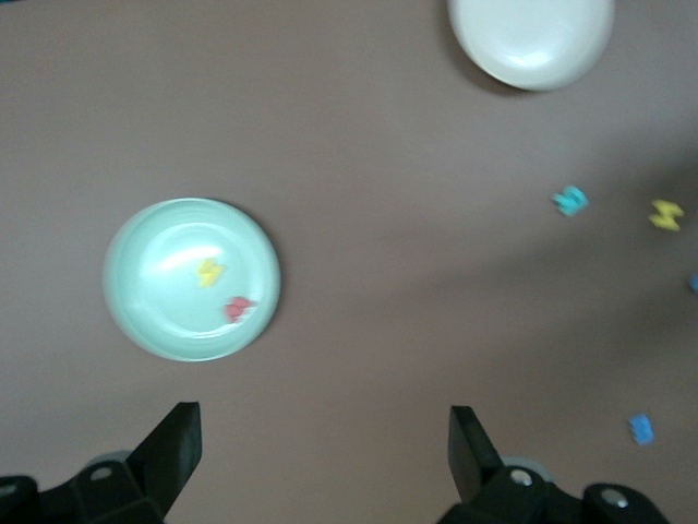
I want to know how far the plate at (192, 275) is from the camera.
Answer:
~53 cm
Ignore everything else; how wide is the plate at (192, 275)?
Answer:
~21 cm
